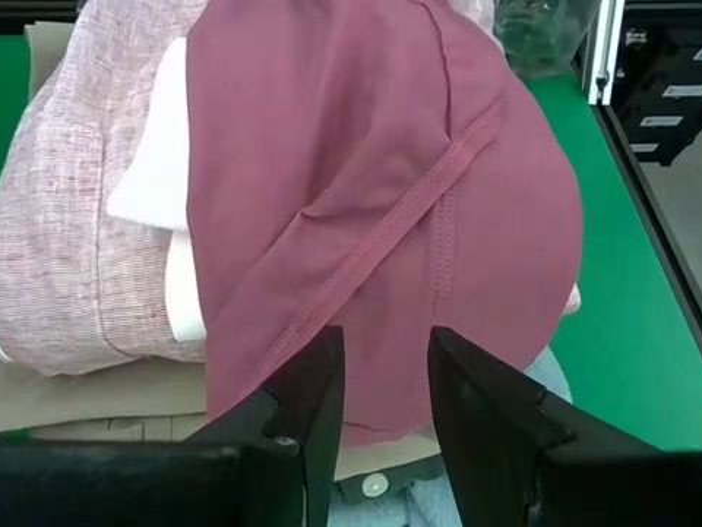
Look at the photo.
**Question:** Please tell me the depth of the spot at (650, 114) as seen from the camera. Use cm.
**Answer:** ~55.0 centimeters

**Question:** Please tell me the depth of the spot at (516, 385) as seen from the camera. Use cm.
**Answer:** ~7.7 centimeters

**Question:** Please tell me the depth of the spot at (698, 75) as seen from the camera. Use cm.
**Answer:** ~50.5 centimeters

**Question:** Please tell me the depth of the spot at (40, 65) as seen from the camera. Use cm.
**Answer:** ~29.5 centimeters

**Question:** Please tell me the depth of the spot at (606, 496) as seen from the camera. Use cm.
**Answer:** ~4.6 centimeters

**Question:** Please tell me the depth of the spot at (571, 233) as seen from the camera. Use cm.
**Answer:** ~15.4 centimeters

